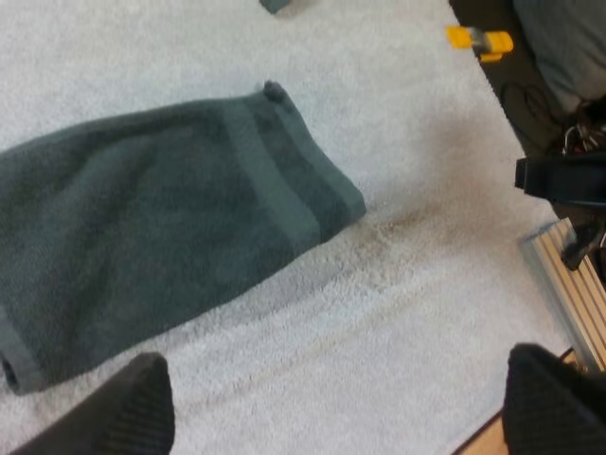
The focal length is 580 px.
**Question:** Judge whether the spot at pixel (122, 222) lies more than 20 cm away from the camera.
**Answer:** yes

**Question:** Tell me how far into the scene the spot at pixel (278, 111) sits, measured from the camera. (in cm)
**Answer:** 51.3

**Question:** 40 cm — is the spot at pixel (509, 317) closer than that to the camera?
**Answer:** no

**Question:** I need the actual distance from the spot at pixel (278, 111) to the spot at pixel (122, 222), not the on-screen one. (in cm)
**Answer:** 18.0

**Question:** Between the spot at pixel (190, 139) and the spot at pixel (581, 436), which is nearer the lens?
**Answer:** spot at pixel (581, 436)

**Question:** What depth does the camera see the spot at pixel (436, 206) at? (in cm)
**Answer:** 58.1

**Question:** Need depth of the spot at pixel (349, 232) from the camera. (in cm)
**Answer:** 51.2

